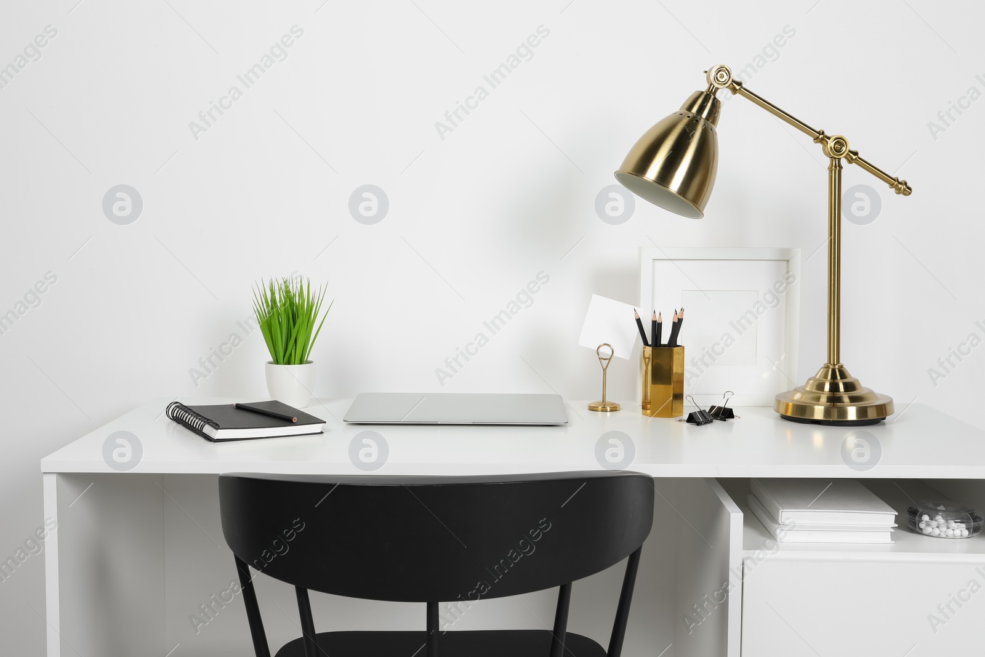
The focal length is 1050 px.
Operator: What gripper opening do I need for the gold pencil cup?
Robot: 0.2 feet.
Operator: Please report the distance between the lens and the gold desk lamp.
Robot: 4.9 feet.
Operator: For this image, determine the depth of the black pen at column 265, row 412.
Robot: 4.9 feet.
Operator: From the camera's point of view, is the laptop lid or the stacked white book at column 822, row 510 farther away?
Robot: The laptop lid.
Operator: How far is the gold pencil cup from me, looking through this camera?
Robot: 5.1 feet.
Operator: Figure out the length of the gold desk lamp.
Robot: 1.7 feet.
